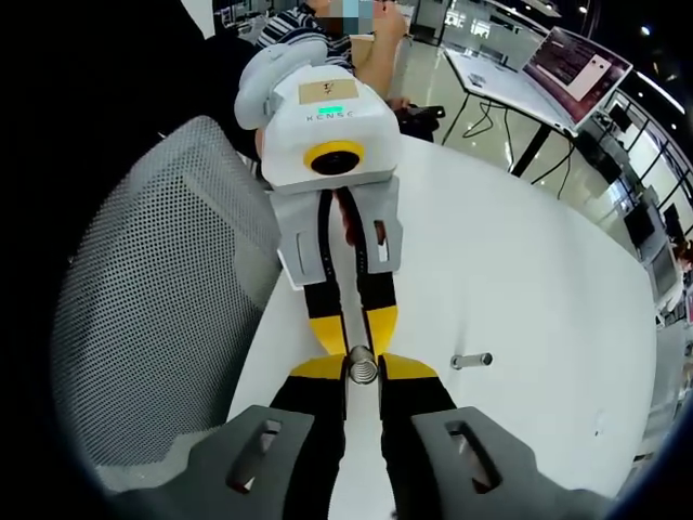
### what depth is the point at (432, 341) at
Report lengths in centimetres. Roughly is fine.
22 centimetres.

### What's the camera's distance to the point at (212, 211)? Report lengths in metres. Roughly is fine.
0.18 metres.

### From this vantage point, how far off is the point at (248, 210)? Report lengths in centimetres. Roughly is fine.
22 centimetres.

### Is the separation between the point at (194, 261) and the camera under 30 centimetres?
Yes.

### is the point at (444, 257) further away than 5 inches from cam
Yes.

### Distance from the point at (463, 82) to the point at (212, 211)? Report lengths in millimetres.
416 millimetres.

